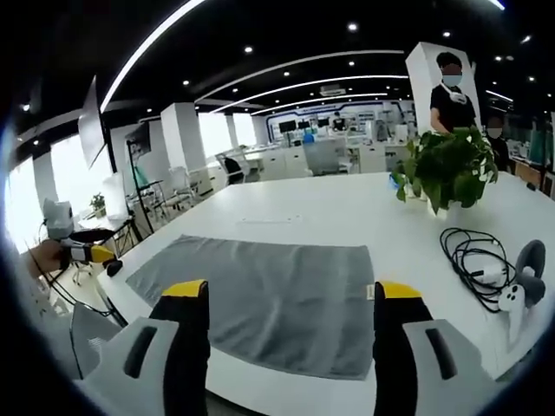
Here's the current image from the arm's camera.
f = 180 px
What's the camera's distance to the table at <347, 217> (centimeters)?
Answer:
Approximately 61.5 centimeters
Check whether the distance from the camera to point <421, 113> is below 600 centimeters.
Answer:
Yes
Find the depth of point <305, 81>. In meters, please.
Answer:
Approximately 4.530 meters
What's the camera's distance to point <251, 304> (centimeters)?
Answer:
Approximately 33.3 centimeters
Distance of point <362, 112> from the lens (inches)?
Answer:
Approximately 210.1 inches
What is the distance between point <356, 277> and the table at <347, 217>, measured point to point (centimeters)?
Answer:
Approximately 29.0 centimeters
